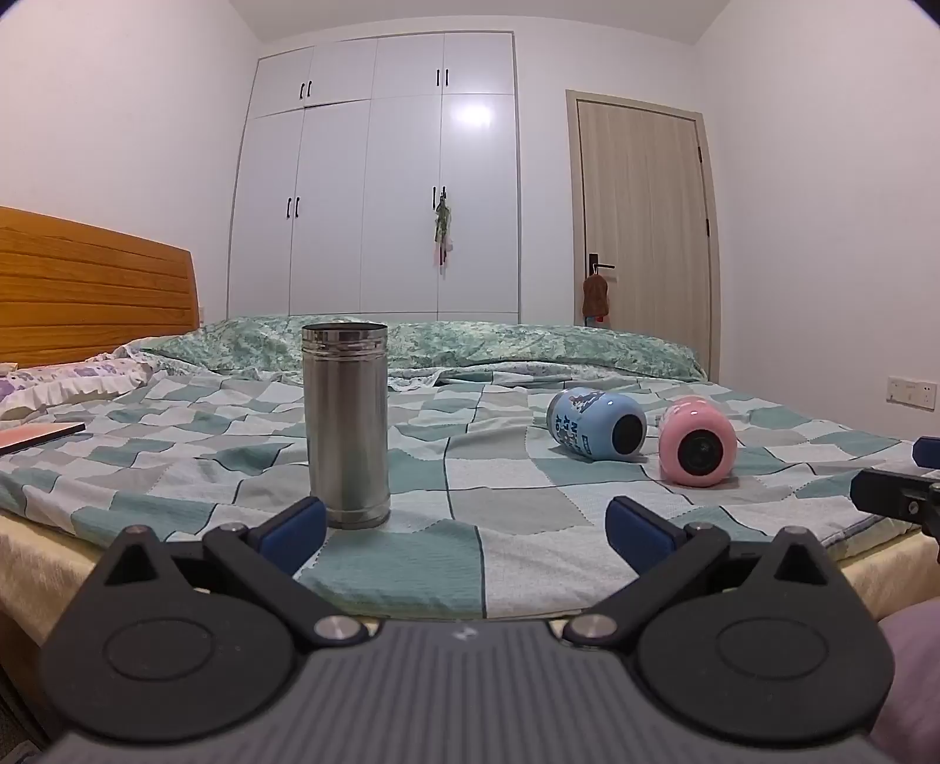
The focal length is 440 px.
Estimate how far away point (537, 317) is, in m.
2.282
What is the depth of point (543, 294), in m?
2.267
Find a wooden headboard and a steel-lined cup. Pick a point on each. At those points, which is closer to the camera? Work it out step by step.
Wooden headboard: pixel (112, 295), depth ~ 123.6 cm
Steel-lined cup: pixel (344, 357), depth ~ 28.1 cm
Compare the depths: 28.1 < 123.6
Closer: steel-lined cup
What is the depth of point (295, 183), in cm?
221.3
